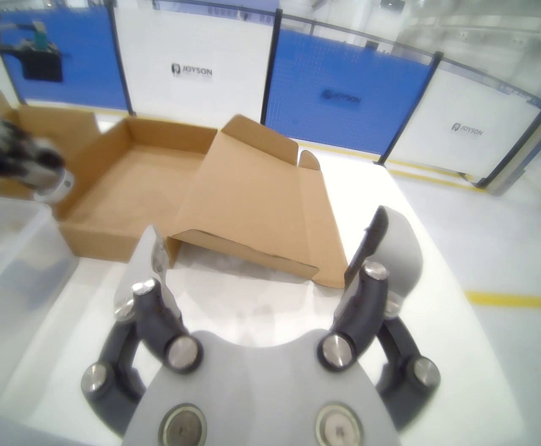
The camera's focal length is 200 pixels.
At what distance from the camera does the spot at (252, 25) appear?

168.2cm

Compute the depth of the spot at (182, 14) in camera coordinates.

164.5cm

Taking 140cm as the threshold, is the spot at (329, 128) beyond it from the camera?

yes

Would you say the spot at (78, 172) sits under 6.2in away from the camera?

no

